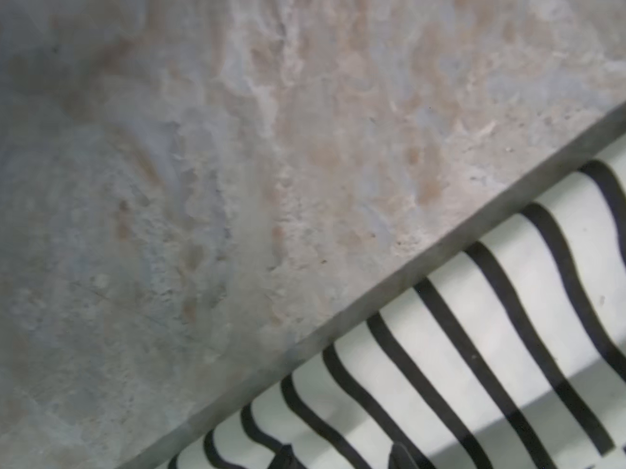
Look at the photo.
### to reach the fabric located at column 581, row 376 do the jaws go right?
yes

### In the wrist-mounted camera's frame, is an up or a down shift needed to point at the fabric located at column 581, row 376?
up

### What's the approach-axis offset to the fabric located at column 581, row 376 from the fingertips? Use centimetres.
1.8 cm

